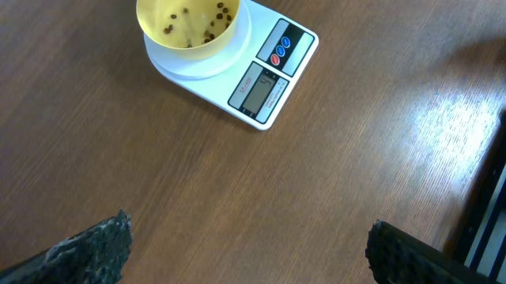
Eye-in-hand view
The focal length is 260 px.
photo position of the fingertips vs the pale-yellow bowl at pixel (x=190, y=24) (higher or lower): lower
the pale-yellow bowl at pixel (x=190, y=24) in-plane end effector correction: left 80 millimeters, up 65 millimeters
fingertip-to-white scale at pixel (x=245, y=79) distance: 263 millimeters
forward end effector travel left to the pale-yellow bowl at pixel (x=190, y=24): 291 millimeters
